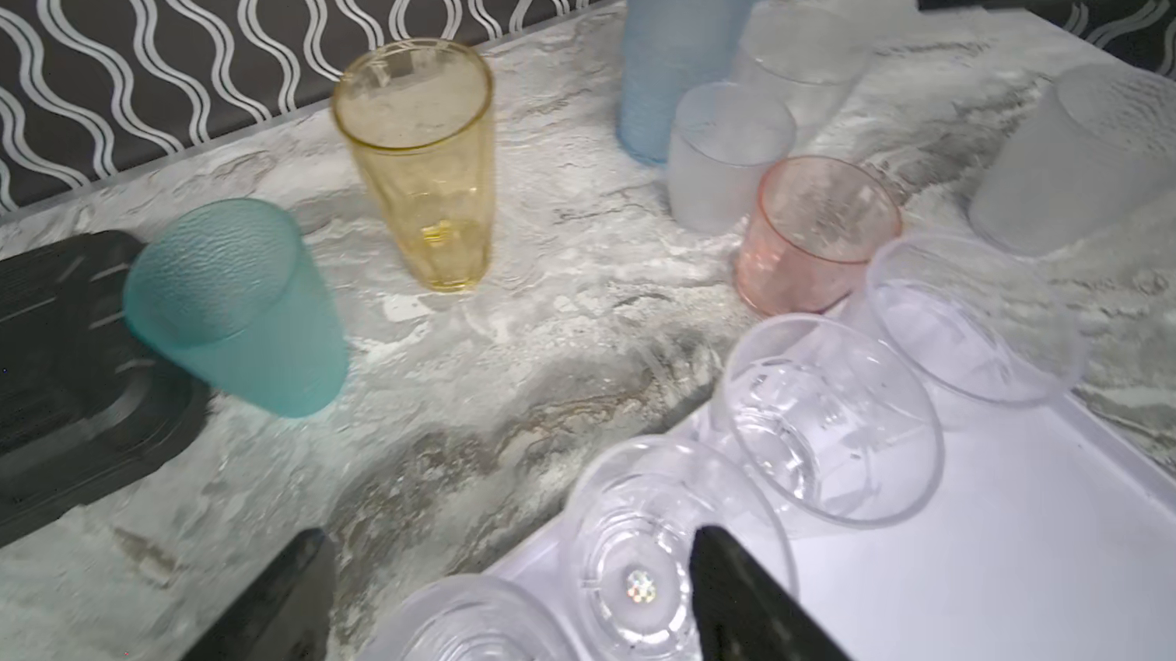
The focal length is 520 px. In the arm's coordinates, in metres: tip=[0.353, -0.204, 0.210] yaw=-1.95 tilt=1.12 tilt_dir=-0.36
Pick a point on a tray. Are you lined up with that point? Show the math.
Tray: at (1058, 614)
Where the gripper would land, going straight down: (527, 617)
Gap right in the image ~ 0.248 m
Gap up in the image ~ 0.007 m
Image right, in the arm's axes = (cos(yaw), sin(yaw)) = (cos(-1.95), sin(-1.95)) = (-0.370, -0.929)
Image up, in the arm's axes = (-sin(yaw), cos(yaw)) = (0.929, -0.370)
Move = gap right * image right + gap up * image up = 0.248 * (-0.370, -0.929) + 0.007 * (0.929, -0.370) = (-0.085, -0.233) m
Target = tip + move = (0.353, -0.204) + (-0.085, -0.233) = (0.268, -0.437) m
Distance to move = sqrt((-0.085)**2 + (-0.233)**2) = 0.248 m
Lined up (within 0.02 m)? 0.248 >= 0.02, so no
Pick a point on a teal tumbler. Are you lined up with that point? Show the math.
Teal tumbler: at (239, 239)
Where the gripper would land, going straight down: (527, 617)
Gap right in the image ~ -0.147 m
Gap up in the image ~ 0.156 m
Image right, in the arm's axes = (cos(yaw), sin(yaw)) = (cos(-1.95), sin(-1.95)) = (-0.370, -0.929)
Image up, in the arm's axes = (-sin(yaw), cos(yaw)) = (0.929, -0.370)
Move = gap right * image right + gap up * image up = -0.147 * (-0.370, -0.929) + 0.156 * (0.929, -0.370) = (0.199, 0.079) m
Target = tip + move = (0.353, -0.204) + (0.199, 0.079) = (0.552, -0.125) m
Distance to move = sqrt(0.199**2 + 0.079**2) = 0.214 m
Lined up (within 0.02 m)? 0.214 >= 0.02, so no
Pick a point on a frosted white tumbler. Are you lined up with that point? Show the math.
Frosted white tumbler: at (710, 200)
Where the gripper would land, going straight down: (527, 617)
Gap right in the image ~ 0.122 m
Gap up in the image ~ 0.219 m
Image right, in the arm's axes = (cos(yaw), sin(yaw)) = (cos(-1.95), sin(-1.95)) = (-0.370, -0.929)
Image up, in the arm's axes = (-sin(yaw), cos(yaw)) = (0.929, -0.370)
Move = gap right * image right + gap up * image up = 0.122 * (-0.370, -0.929) + 0.219 * (0.929, -0.370) = (0.158, -0.194) m
Target = tip + move = (0.353, -0.204) + (0.158, -0.194) = (0.511, -0.398) m
Distance to move = sqrt(0.158**2 + (-0.194)**2) = 0.250 m
Lined up (within 0.02 m)? 0.250 >= 0.02, so no
